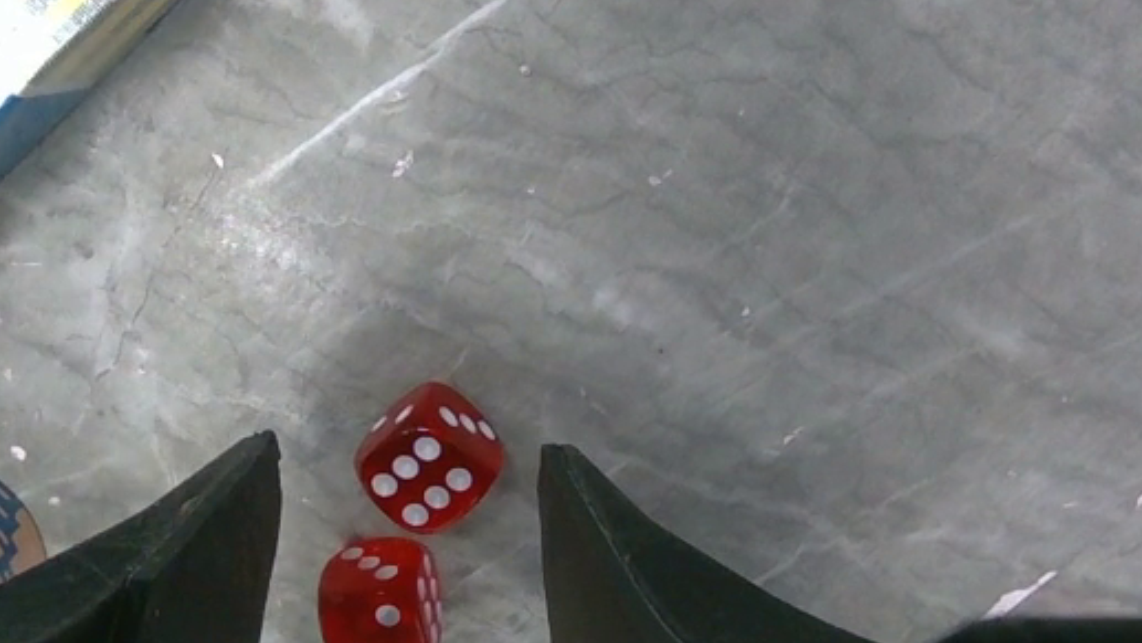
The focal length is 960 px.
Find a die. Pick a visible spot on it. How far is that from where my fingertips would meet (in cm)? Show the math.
Where the fingertips would meet: at (404, 458), depth ≈ 14.9 cm
Die: at (427, 462), depth ≈ 15.3 cm
Ahead = object depth - fingertip depth = 15.3 - 14.9 = 0.4 cm
Right of the fingertips ≈ 0.4 cm
Down from the fingertips ≈ 0.1 cm
Distance = √(ahead² + right² + down²) = √(0.4² + 0.4² + 0.1²) = 0.6 cm
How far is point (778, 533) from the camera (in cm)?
16.1
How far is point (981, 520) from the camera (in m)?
0.156
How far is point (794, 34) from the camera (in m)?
0.135
